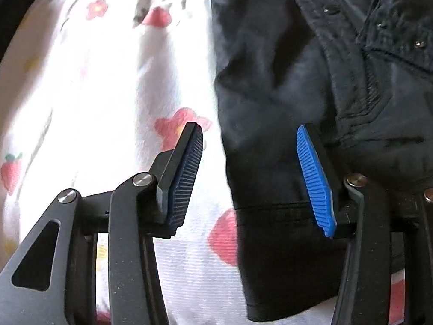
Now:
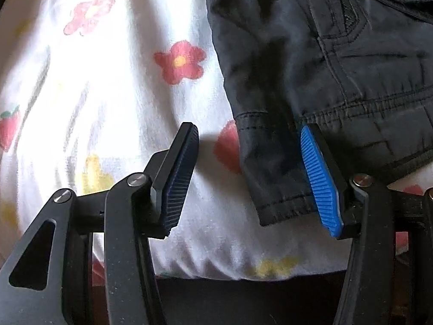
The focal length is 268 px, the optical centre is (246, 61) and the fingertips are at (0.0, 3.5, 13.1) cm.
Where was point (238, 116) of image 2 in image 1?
[236, 208]
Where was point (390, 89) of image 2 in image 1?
[404, 178]
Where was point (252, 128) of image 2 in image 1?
[250, 225]
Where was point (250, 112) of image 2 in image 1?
[250, 206]
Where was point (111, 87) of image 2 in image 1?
[111, 152]
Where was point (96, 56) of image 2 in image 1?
[99, 113]
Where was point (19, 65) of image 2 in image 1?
[25, 106]
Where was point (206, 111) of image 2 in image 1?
[204, 194]
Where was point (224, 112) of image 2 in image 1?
[224, 199]
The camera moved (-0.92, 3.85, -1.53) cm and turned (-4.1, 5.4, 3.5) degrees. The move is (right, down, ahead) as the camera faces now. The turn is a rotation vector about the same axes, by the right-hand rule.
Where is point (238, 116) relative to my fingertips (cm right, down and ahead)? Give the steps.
Same point in image 1: (236, 208)
Lens distortion: too large to triangulate
Depth ≈ 14.4 cm
Right of the camera = (x - centre x) × depth / focal length = (238 - 246) × 14.4 / 268 = -0.4 cm
Down from the camera = (y - centre y) × depth / focal length = (116 - 61) × 14.4 / 268 = 3.0 cm
Offset = (right, down, depth) - fingertips = (-0.4, 3.0, 14.4) - (0.0, 3.5, 13.1) = (-0.4, -0.5, 1.3) cm
Would the fingertips close on that exact spot? maybe
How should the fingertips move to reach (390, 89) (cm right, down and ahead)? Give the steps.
Same point in image 1: (404, 178)
Lens distortion: too large to triangulate
Depth ≈ 16.4 cm
Right of the camera ≈ 9.8 cm
Down from the camera ≈ 2.0 cm
Offset = (right, down, depth) - fingertips = (9.8, 2.0, 16.4) - (0.0, 3.5, 13.1) = (9.8, -1.5, 3.3) cm
Would the fingertips close on that exact spot? no
